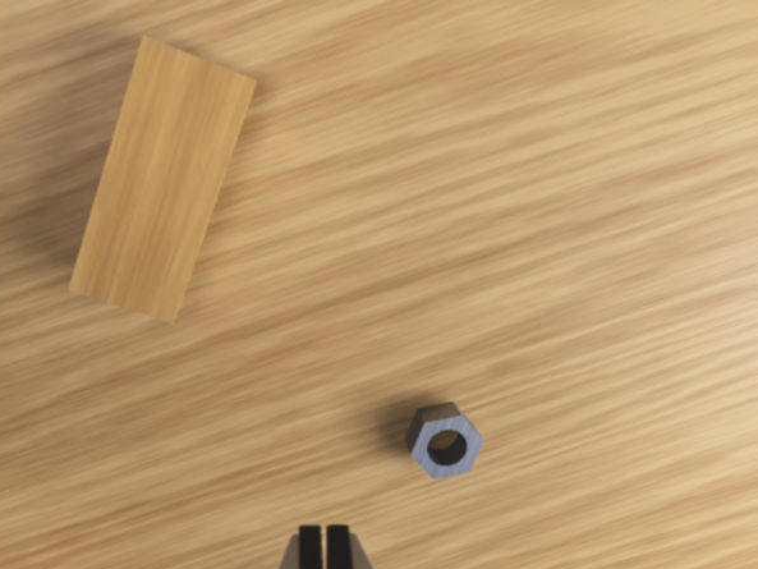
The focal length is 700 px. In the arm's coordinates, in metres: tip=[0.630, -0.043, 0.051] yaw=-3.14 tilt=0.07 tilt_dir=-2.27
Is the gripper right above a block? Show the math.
Block: pixel (161, 180)
Spot straight below the gripper: (297, 344)
Error right in the picture ≈ -0.045 m
Error up in the picture ≈ 0.067 m
Picture right, in the arm's axes = (cos(yaw), sin(yaw)) = (cos(-3.14), sin(-3.14)) = (-1.000, -0.002)
Picture up, in the arm's axes = (-sin(yaw), cos(yaw)) = (0.002, -1.000)
Move = error right * picture right + error up * picture up = -0.045 * (-1.000, -0.002) + 0.067 * (0.002, -1.000) = (0.045, -0.067) m
New position = tip + move = (0.630, -0.043) + (0.045, -0.067) = (0.675, -0.110) m
Length of the move = sqrt(0.045^2 + (-0.067)^2) = 0.081 m
Lined up (within 0.02 m)? 0.081 >= 0.02, so no
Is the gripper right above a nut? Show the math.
Nut: pixel (448, 455)
Spot straight below the gripper: (297, 344)
Error right in the picture ≈ 0.061 m
Error up in the picture ≈ -0.048 m
Picture right, in the arm's axes = (cos(yaw), sin(yaw)) = (cos(-3.14), sin(-3.14)) = (-1.000, -0.002)
Picture up, in the arm's axes = (-sin(yaw), cos(yaw)) = (0.002, -1.000)
Move = error right * picture right + error up * picture up = 0.061 * (-1.000, -0.002) + (-0.048) * (0.002, -1.000) = (-0.061, 0.048) m
New position = tip + move = (0.630, -0.043) + (-0.061, 0.048) = (0.569, 0.005) m
Length of the move = sqrt((-0.061)^2 + 0.048^2) = 0.078 m
Lined up (within 0.02 m)? 0.078 >= 0.02, so no
